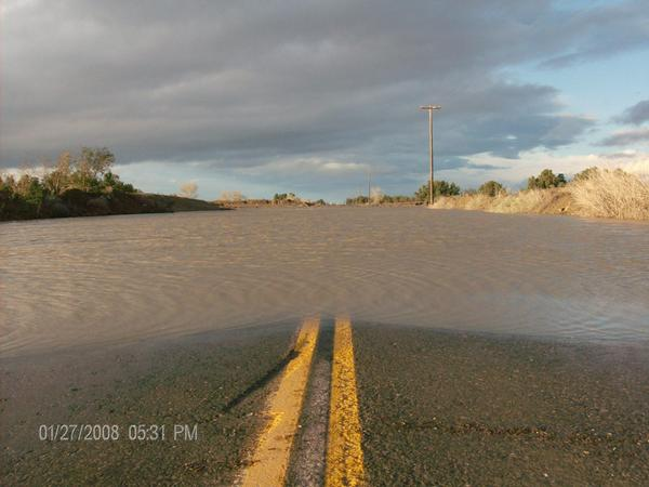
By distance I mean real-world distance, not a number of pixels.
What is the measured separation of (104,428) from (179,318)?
2992 mm

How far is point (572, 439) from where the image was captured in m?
2.79

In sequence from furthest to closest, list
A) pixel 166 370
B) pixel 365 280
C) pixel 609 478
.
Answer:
pixel 365 280 → pixel 166 370 → pixel 609 478

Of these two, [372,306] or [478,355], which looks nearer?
[478,355]

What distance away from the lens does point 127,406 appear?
3.37 m

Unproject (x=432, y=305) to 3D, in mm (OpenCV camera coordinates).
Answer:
(1338, 773, 6488)

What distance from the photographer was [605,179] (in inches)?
990

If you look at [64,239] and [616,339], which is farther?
[64,239]

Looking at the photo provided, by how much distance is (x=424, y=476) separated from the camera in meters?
2.42

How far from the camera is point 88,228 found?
24375 mm

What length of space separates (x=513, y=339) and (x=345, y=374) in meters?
1.89

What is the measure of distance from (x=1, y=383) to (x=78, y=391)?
2.22ft

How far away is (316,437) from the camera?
9.30ft

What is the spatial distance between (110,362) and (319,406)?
207 centimetres

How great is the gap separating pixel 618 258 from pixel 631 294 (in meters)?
4.14

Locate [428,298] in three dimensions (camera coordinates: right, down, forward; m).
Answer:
(1.39, 0.73, 6.94)

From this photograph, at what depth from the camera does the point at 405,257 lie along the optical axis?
444 inches

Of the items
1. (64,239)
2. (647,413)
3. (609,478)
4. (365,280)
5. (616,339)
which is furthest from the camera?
(64,239)

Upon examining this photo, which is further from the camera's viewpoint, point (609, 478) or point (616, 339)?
point (616, 339)

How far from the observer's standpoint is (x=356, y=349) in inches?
180

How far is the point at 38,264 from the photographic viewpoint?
1113 cm

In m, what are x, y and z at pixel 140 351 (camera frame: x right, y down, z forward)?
(-1.66, 0.97, 4.69)

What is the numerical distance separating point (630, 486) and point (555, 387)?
124 cm
